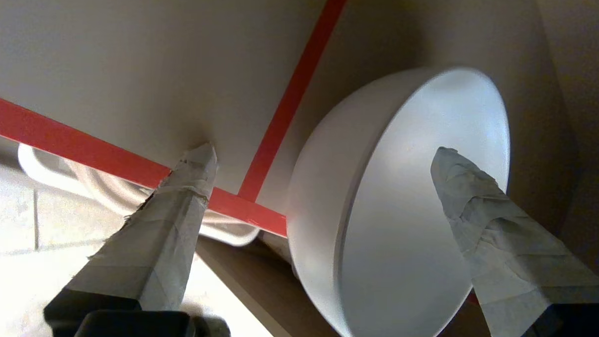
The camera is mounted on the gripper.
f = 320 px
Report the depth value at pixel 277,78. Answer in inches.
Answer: Maybe 8.9 inches.
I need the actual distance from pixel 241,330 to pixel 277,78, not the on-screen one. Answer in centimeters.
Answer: It comes to 74.3 centimeters.
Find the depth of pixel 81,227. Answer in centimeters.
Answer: 53.7 centimeters or so.
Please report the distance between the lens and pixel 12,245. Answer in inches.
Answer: Depth: 19.1 inches.
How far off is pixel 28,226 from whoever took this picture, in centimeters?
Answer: It's about 49.3 centimeters away.
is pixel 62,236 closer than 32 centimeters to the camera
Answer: No.
